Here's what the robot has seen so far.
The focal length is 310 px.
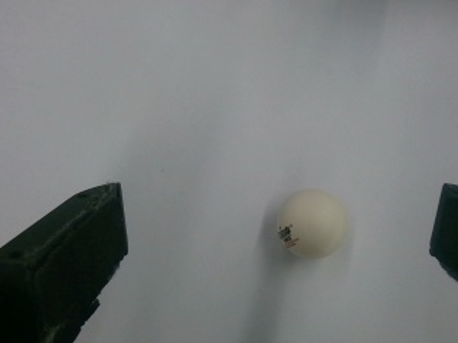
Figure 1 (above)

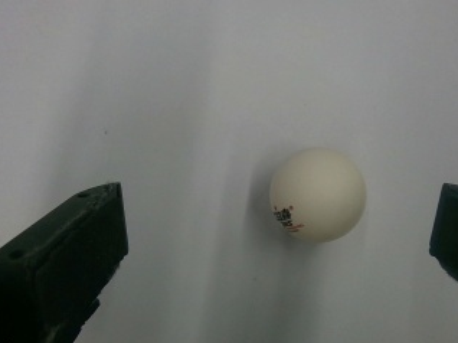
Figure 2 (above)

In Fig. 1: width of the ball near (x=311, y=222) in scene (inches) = 1.5
